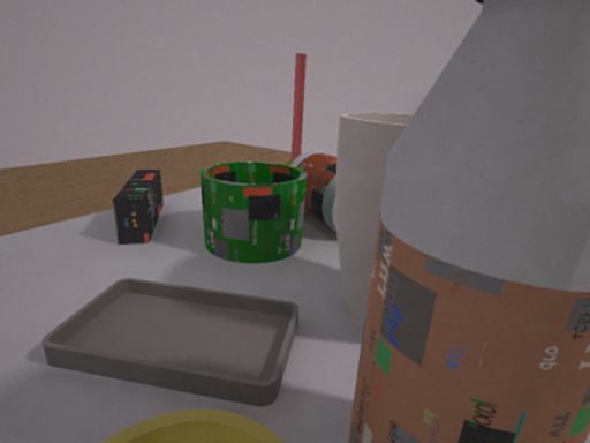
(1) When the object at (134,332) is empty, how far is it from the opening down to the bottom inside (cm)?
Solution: About 0.8 centimeters.
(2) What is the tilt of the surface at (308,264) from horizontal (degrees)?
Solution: About 0 deg.
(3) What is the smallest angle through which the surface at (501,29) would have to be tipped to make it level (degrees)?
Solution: About 65 deg.
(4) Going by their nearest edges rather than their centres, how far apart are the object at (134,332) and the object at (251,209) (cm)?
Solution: About 5.3 centimeters.
